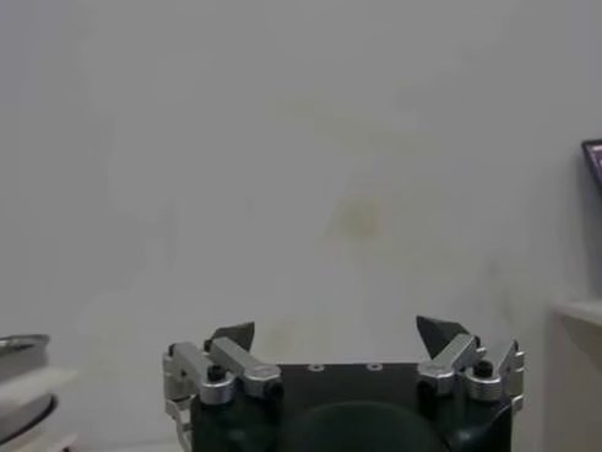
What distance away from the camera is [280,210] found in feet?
2.220

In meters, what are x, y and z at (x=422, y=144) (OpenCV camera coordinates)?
(0.203, -0.136, 0.669)

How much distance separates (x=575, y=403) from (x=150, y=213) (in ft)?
2.517

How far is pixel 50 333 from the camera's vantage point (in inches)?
27.47

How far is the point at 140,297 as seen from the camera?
68.9cm

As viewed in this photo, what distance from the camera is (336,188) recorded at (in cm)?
67.3

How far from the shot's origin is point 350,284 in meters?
0.663

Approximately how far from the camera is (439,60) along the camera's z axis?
2.211 feet

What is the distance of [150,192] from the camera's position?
27.21 inches

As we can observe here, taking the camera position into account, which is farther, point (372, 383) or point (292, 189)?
point (292, 189)

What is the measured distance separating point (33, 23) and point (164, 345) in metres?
0.599

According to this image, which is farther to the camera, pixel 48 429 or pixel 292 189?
pixel 292 189

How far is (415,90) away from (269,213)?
1.048 ft

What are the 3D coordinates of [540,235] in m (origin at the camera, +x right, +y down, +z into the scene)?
(0.396, 0.015, 0.650)

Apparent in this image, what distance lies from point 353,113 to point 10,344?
1.912 feet

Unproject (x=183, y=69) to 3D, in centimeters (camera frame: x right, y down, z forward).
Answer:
(-20.0, -26.5, 69.8)

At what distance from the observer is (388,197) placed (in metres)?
0.668

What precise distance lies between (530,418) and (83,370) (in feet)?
2.437

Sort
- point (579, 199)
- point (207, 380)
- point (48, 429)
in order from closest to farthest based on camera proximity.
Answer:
point (207, 380) < point (48, 429) < point (579, 199)

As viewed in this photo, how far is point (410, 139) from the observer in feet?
2.201

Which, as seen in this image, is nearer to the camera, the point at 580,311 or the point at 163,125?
the point at 580,311

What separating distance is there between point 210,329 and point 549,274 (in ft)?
1.865

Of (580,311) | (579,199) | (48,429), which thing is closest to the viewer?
(48,429)
